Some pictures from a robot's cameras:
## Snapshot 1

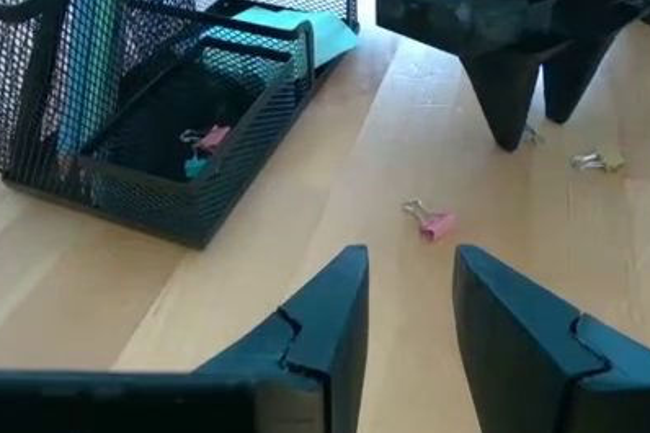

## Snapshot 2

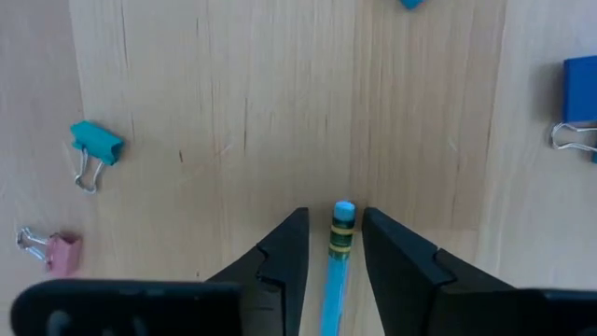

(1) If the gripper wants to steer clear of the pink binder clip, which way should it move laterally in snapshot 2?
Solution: Right.
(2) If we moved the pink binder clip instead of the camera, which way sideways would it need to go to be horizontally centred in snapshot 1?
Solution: Left.
